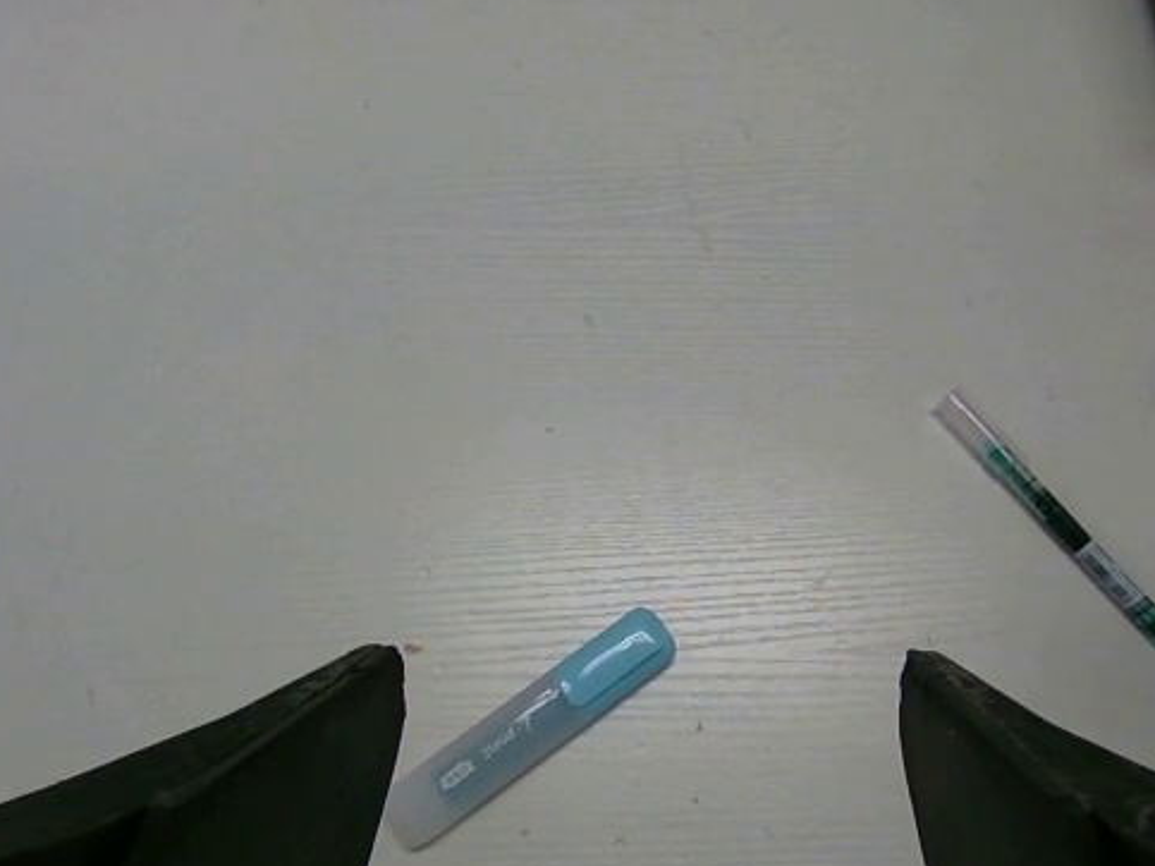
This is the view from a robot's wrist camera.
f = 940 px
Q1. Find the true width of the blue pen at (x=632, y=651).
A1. 2.3cm

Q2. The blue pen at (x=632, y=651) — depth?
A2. 34.4cm

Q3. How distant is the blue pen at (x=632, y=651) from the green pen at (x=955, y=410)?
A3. 17.2cm

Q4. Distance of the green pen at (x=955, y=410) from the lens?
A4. 39.4cm

